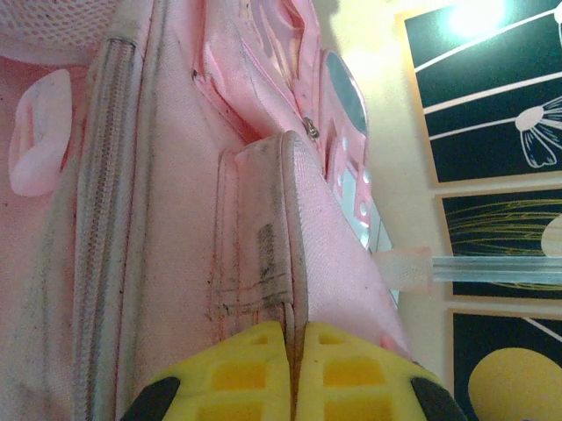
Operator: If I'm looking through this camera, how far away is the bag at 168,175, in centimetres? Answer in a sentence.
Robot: The camera sees the bag at 168,175 at a depth of 10.7 centimetres.
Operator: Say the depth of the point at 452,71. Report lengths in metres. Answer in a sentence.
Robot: The point at 452,71 lies at roughly 0.470 metres from the camera.
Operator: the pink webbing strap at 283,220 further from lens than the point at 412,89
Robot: no
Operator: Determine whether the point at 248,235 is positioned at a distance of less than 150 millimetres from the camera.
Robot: yes
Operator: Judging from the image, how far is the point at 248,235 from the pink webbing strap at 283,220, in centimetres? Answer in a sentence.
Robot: The pink webbing strap at 283,220 lies at a distance from the point at 248,235 of about 1.5 centimetres.
